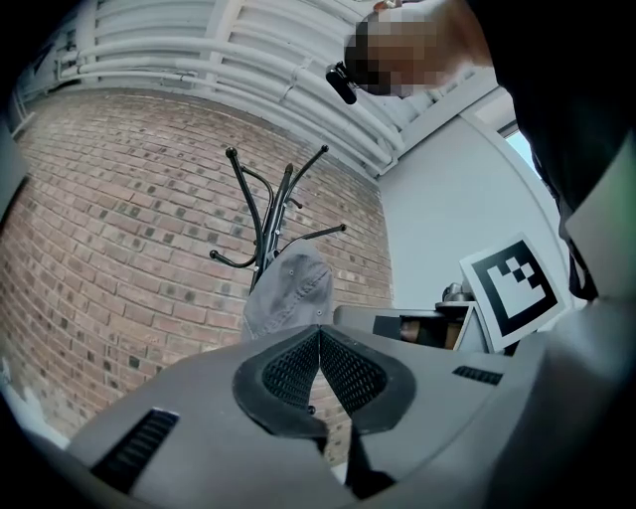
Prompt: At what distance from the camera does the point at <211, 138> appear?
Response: The range from the camera to the point at <211, 138> is 626 mm.

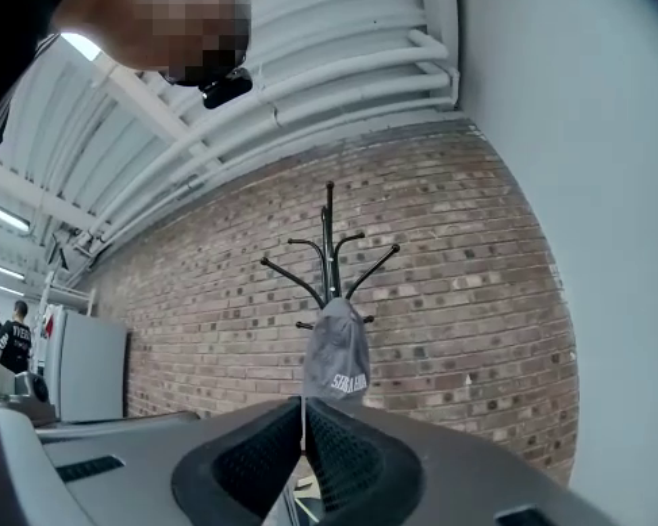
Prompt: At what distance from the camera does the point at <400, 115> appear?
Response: The range from the camera to the point at <400, 115> is 1227 mm.

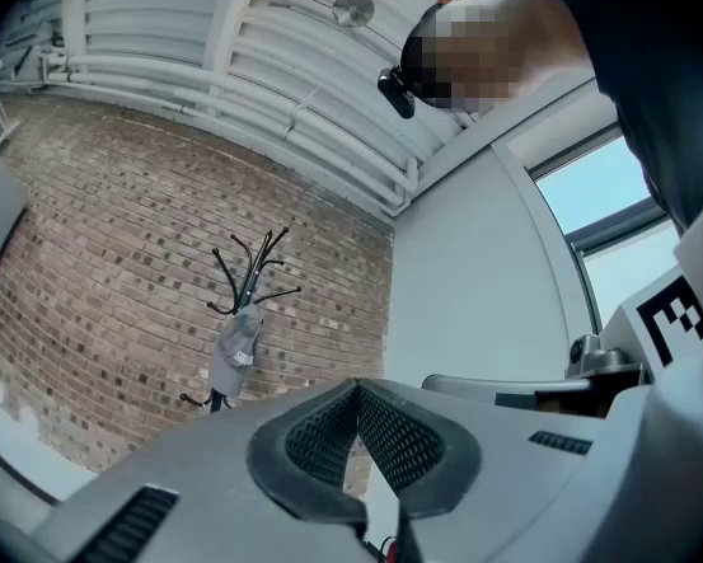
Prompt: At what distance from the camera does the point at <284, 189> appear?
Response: The range from the camera to the point at <284, 189> is 1278 mm.

